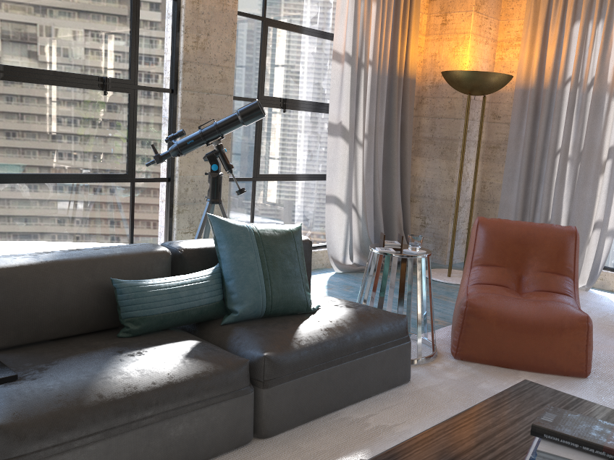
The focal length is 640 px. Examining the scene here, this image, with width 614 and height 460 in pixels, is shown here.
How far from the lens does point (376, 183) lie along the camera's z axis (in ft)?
19.2

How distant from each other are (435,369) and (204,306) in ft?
4.63

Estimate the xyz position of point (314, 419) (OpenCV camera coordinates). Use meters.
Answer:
(0.03, 0.83, 2.79)

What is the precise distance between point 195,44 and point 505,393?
3246 mm

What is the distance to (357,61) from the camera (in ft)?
18.0

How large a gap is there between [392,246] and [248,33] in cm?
226

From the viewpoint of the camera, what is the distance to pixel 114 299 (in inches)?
105

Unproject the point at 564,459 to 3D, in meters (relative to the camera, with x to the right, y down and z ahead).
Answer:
(0.73, 0.65, 1.79)

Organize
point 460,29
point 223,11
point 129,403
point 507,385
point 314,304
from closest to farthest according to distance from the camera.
point 129,403
point 314,304
point 507,385
point 223,11
point 460,29

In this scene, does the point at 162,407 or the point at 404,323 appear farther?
the point at 404,323

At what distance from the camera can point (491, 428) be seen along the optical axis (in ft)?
6.95

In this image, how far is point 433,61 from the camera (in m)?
6.35

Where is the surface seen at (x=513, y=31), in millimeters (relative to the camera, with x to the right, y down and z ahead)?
(2035, -1956, 6273)

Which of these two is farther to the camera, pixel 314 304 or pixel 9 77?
pixel 9 77

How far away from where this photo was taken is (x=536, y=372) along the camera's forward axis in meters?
3.54

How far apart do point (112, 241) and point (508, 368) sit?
106 inches

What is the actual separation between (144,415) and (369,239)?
3752 millimetres

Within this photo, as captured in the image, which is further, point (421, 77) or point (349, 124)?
point (421, 77)

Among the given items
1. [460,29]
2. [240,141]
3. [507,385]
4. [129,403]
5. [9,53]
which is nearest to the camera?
[129,403]

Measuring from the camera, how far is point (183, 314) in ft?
8.89

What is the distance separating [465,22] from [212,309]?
4430 millimetres

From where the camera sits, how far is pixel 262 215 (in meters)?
5.35

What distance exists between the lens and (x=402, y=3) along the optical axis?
5795 millimetres
